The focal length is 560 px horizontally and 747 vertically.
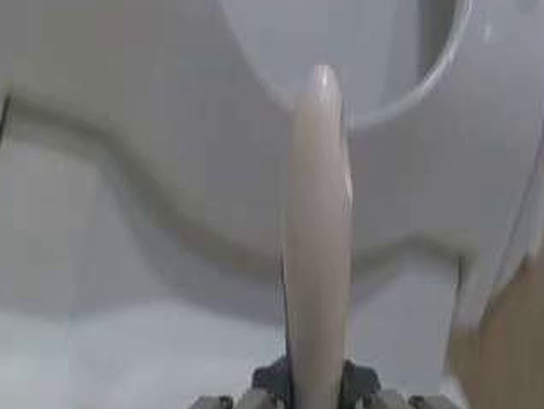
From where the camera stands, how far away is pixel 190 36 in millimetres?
289

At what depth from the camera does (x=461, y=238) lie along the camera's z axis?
14.68 inches

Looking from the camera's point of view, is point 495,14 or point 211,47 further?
point 495,14

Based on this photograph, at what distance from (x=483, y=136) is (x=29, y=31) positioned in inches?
11.02

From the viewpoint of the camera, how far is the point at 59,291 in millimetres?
288

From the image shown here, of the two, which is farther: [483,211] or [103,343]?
[483,211]

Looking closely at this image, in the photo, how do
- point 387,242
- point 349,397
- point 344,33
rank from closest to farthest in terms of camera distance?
point 349,397, point 387,242, point 344,33

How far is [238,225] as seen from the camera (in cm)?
31.6

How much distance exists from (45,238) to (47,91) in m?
0.055

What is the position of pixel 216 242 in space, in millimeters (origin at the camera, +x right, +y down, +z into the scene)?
(-31, 16, 315)

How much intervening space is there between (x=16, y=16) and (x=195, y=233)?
120mm

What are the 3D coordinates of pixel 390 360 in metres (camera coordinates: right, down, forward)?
(0.078, 0.077, 0.365)

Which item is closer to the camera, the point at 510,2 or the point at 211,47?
the point at 211,47

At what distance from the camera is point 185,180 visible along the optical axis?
0.980 ft

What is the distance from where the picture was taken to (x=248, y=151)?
1.001ft

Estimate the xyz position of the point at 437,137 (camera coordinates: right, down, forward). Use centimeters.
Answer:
(10.6, -3.2, 35.6)

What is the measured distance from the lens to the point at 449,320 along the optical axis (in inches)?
15.18

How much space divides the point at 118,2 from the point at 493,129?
0.250 metres

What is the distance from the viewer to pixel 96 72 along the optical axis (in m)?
0.278

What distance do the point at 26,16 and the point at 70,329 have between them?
118 mm

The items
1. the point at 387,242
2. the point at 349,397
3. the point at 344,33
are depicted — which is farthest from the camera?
the point at 344,33

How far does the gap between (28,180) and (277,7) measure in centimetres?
19.1

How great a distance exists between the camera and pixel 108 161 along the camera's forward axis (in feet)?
0.948
